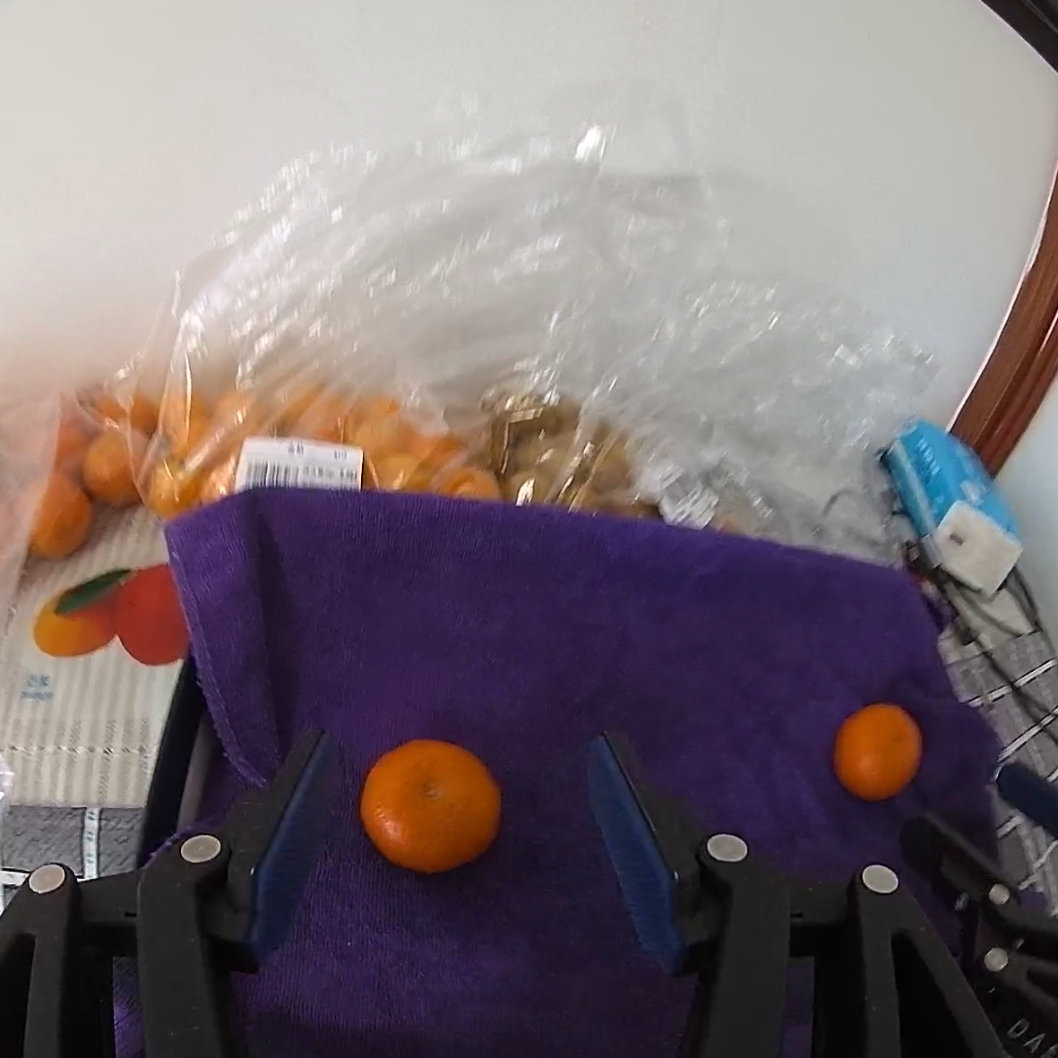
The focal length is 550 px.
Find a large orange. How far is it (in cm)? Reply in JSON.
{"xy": [429, 809], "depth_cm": 14.2}
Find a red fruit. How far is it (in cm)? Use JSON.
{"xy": [150, 627], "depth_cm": 20.1}
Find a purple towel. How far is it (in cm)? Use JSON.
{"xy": [489, 995], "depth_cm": 13.3}
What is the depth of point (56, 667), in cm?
18.1
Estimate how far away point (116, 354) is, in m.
0.244
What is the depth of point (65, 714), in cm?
17.1
